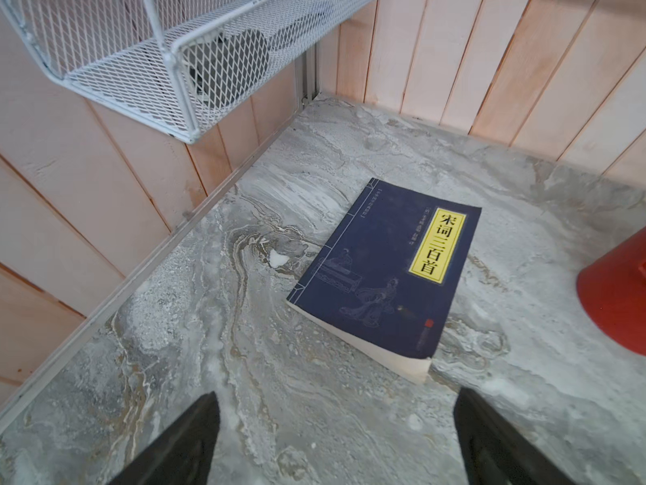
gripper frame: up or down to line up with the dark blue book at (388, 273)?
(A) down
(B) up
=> A
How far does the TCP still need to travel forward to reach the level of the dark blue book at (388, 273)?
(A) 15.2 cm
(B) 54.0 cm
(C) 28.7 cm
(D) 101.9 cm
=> A
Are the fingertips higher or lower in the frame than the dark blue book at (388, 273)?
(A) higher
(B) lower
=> B
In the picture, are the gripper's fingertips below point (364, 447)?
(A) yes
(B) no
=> B
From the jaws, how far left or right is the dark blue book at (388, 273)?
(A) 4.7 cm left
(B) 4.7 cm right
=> B
